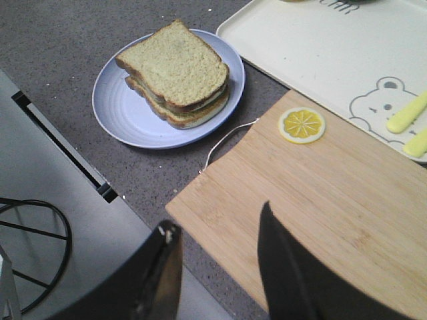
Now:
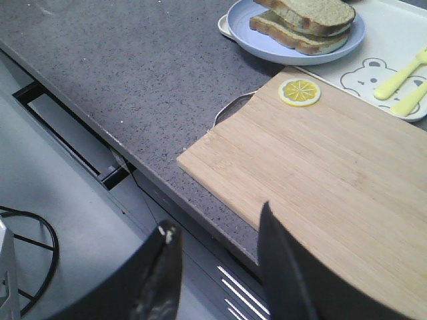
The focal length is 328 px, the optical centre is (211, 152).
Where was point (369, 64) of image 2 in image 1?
[385, 85]
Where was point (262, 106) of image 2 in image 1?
[259, 142]
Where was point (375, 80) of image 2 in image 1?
[390, 107]
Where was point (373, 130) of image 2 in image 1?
[381, 176]
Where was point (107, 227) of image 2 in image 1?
[117, 216]
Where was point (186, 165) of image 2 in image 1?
[175, 214]
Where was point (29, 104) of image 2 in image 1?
[28, 106]
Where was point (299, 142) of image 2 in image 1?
[298, 189]
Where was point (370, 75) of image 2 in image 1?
[384, 100]
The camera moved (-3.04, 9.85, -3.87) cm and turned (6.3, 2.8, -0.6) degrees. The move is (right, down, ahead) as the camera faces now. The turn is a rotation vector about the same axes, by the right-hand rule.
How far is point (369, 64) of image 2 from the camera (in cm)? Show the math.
In image 1: (385, 85)
Lens distortion: small
Corrected for the turn = (385, 85) rotated by (-6.3, -2.8, 0.6) degrees = (363, 125)
Parallax in y = 125 - 64 = 61 px
Pixels from centre = 125 - 152 = -27 px
Depth = (focal length × move down - pixels from centre × move ahead) / parallax = (328 × 9.85 - (-27) × (-3.87)) / 61 = (3230.8 - 104.49) / 61 = 3126.31 / 61 = 51.3 cm
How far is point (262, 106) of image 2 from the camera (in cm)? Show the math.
In image 1: (259, 142)
Lens distortion: small
Corrected for the turn = (259, 142) rotated by (-6.3, -2.8, 0.6) degrees = (243, 179)
Parallax in y = 179 - 106 = 73 px
Pixels from centre = 179 - 152 = 27 px
Depth = (focal length × move down - pixels from centre × move ahead) / parallax = (328 × 9.85 - 27 × (-3.87)) / 73 = (3230.8 - (-104.49)) / 73 = 3335.29 / 73 = 45.7 cm
